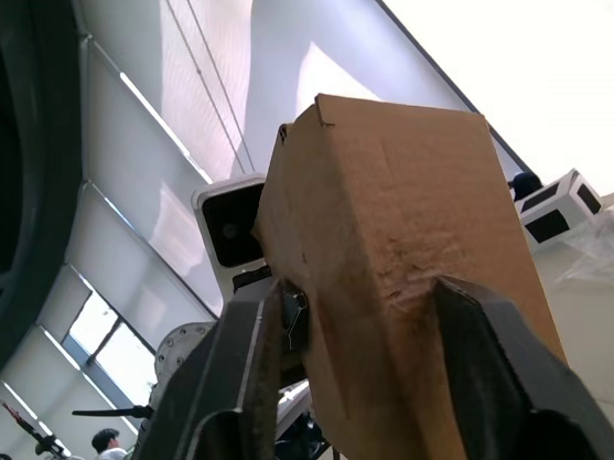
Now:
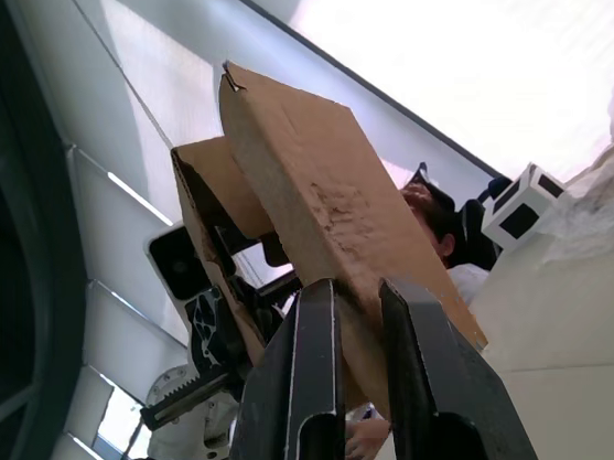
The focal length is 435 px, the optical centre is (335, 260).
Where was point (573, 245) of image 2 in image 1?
[605, 269]
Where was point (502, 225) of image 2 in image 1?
[527, 226]
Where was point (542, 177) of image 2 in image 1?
[582, 186]
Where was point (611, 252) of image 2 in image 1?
out of view
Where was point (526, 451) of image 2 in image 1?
on the gripper
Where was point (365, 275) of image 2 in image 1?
moved
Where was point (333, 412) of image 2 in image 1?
on the gripper
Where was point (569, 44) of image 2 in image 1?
out of view
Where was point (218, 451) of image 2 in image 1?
hidden
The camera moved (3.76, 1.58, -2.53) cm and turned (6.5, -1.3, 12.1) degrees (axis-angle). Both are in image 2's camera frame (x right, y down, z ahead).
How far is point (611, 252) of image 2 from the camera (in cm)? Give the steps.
In image 1: out of view, so can't triangulate
Depth by eye ≈ 43.2 cm
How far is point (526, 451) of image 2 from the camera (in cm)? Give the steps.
In image 1: it moves with the camera, so can't triangulate
Depth by eye ≈ 6.0 cm
